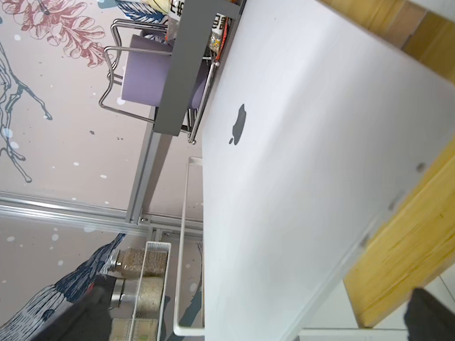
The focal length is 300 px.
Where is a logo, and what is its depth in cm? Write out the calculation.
Position in the image: (241, 113)
Edges: (234, 143), (243, 104)
Span in the image = √((243 − 234)² + (143 − 104)²) = 40 px
True span ≈ 3.2 cm
Distance from the camera = focal length × true span / span in the image = 300 × 3.2 / 40 = 24.0 cm
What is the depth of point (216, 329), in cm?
19.7
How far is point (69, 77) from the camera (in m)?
0.531
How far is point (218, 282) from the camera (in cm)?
21.4
